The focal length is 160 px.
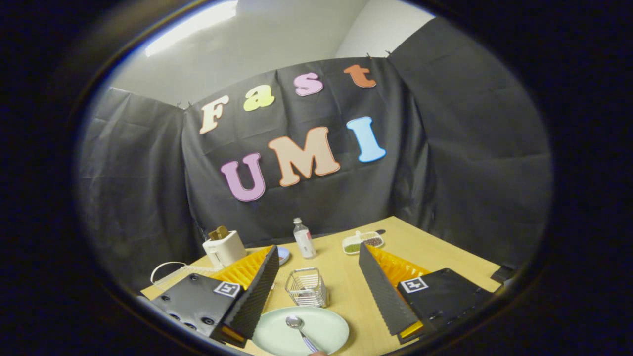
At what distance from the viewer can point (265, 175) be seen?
92.9 cm

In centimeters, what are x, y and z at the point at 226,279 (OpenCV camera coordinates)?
(-6.2, 7.1, 7.4)

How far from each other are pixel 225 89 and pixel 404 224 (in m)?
1.58

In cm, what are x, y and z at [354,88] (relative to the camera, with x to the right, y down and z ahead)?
(21.5, -71.2, 85.3)

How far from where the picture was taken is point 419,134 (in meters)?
0.77

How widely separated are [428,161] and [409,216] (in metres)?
0.37

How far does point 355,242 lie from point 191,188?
3.781 feet

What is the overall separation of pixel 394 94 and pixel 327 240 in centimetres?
102.3

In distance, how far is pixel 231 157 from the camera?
926 mm

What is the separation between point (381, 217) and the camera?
2.737 feet

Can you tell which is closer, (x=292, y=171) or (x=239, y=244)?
(x=239, y=244)

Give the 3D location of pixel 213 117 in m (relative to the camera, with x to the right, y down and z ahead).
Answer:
(-0.800, -0.570, 0.900)

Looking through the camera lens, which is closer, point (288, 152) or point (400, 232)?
point (400, 232)

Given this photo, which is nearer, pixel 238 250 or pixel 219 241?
pixel 219 241

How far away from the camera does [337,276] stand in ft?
1.34

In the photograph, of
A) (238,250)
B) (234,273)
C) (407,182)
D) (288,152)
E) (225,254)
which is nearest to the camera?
(234,273)

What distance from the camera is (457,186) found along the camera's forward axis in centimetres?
63.1

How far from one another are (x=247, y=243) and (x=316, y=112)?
1087 mm

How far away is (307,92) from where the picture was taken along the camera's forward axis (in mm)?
891

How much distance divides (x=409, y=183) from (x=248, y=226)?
1045 mm

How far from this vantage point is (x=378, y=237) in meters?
0.57

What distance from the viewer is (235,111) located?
90.5 cm

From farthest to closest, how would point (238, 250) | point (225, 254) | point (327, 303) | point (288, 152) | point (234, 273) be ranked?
point (288, 152) → point (238, 250) → point (225, 254) → point (327, 303) → point (234, 273)
